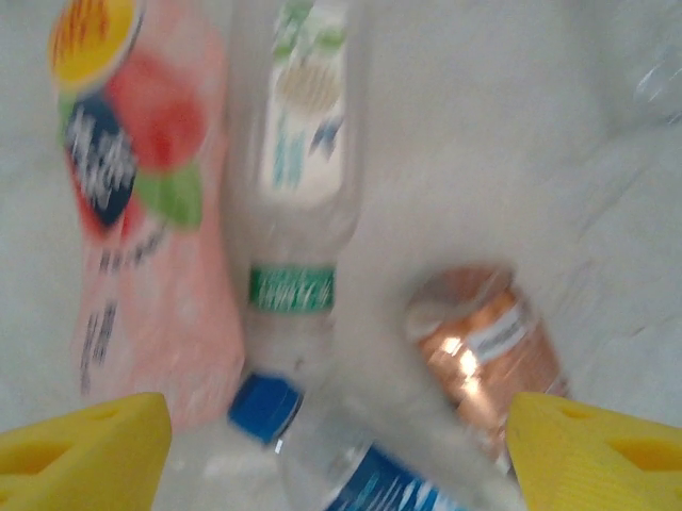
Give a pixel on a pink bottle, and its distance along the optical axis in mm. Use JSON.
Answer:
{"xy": [149, 213], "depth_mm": 152}

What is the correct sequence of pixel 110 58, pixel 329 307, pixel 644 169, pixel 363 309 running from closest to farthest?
pixel 110 58 → pixel 329 307 → pixel 363 309 → pixel 644 169

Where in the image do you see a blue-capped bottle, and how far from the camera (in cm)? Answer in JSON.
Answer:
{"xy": [320, 459], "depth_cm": 18.1}

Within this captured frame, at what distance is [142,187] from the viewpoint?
150 millimetres

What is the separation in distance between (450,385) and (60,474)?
163 millimetres

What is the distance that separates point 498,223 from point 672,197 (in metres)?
0.12

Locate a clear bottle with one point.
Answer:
(293, 213)

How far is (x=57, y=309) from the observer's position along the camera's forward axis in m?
0.20

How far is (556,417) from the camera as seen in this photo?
0.08 metres

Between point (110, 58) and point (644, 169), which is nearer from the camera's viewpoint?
point (110, 58)

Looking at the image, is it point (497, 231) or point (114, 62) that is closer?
point (114, 62)

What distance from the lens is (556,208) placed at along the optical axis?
0.24 metres

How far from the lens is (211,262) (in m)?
0.16

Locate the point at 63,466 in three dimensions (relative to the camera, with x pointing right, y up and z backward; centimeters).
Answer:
(-4.0, -3.1, -6.1)

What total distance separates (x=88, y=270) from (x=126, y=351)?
0.119ft

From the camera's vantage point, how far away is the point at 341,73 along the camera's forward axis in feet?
0.53

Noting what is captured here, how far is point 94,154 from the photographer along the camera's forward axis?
0.15m

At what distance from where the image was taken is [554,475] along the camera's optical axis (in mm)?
75

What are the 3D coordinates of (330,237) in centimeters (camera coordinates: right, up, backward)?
(-0.2, 0.8, -17.8)

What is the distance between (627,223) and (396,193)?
14.5cm

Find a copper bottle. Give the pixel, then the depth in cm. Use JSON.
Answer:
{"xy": [485, 341], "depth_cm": 17.1}
